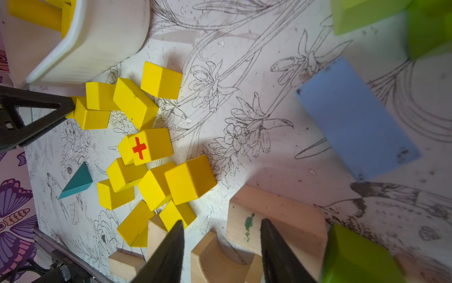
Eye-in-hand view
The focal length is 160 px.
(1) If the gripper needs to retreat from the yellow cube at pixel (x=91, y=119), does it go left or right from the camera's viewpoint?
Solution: right
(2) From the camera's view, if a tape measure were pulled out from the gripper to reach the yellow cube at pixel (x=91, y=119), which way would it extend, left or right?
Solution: left
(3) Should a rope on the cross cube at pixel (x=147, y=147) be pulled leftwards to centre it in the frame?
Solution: no
